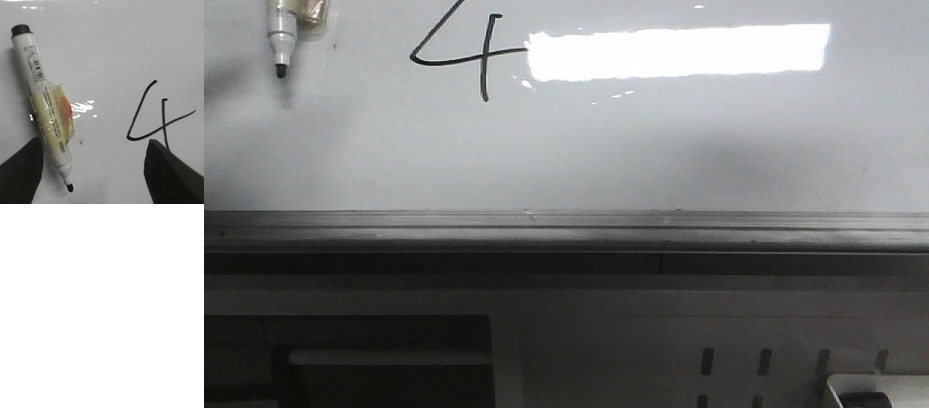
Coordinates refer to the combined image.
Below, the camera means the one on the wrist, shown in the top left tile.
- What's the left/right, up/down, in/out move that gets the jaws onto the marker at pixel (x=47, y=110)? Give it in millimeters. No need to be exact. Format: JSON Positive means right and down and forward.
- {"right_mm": -34, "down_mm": -7, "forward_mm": 41}
